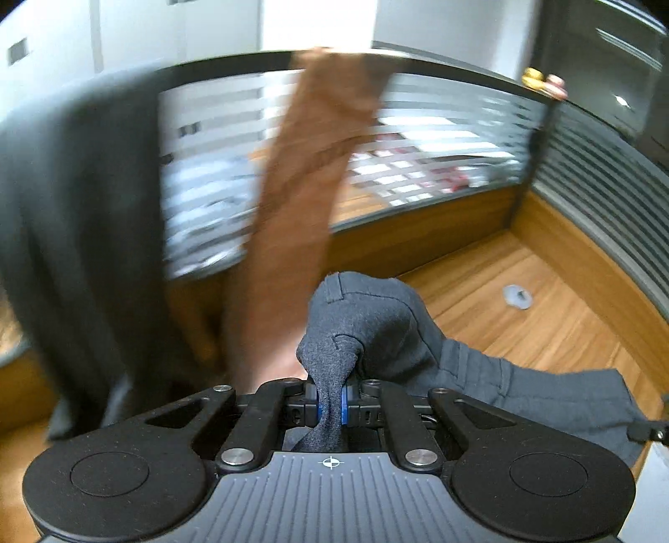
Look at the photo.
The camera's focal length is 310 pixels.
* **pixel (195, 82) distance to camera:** 0.16 m
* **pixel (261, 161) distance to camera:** 0.24 m
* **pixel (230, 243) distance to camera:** 0.27 m
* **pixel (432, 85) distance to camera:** 0.26 m
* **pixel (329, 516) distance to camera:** 0.04 m
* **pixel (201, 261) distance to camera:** 0.26 m
